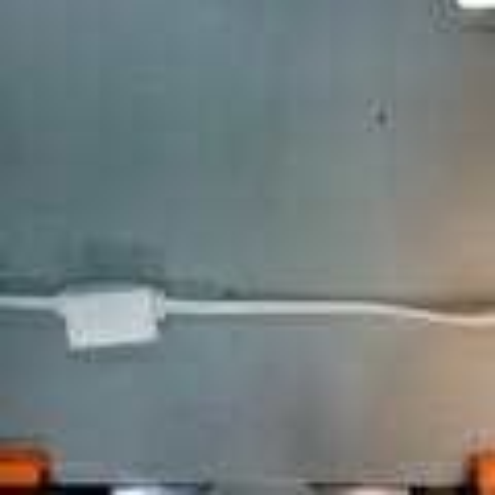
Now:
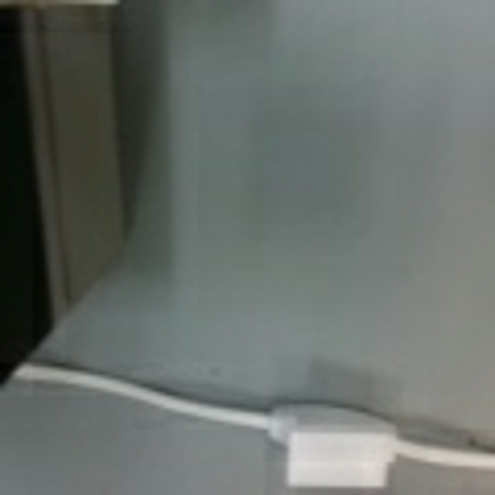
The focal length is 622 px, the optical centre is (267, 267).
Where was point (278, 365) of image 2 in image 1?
[53, 248]
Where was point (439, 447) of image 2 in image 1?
[204, 301]
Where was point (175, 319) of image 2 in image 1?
out of view
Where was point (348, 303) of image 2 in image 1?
[101, 180]
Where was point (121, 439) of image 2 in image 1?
out of view
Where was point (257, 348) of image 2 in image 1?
[31, 235]
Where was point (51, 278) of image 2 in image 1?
out of view
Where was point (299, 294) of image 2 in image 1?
[56, 178]
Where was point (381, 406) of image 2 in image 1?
[150, 272]
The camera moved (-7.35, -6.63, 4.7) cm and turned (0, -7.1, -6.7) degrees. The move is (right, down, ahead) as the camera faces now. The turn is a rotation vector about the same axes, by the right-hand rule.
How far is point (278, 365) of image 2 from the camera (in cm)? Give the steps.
In image 1: (53, 248)
Lens distortion: small
Without the rotation = (53, 248) rotated by (0, 7.1, 6.7) degrees = (139, 229)
Parallax in x = 139 - 278 = -139 px
Pixels from centre = 139 - 267 = -128 px
Depth = (focal length · move right - pixels from centre · move ahead) / parallax = (622 · (-7.35) - (-128) · 4.7) / (-139) = (-4571.7 - (-601.6)) / (-139) = -3970.1 / (-139) = 28.6 cm
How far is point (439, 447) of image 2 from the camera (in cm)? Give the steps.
In image 1: (204, 301)
Lens distortion: small
Without the rotation = (204, 301) rotated by (0, 7.1, 6.7) degrees = (278, 298)
Parallax in x = 278 - 439 = -161 px
Pixels from centre = 278 - 267 = 11 px
Depth = (focal length · move right - pixels from centre · move ahead) / parallax = (622 · (-7.35) - 11 · 4.7) / (-161) = (-4571.7 - 51.7) / (-161) = -4623.4 / (-161) = 28.7 cm
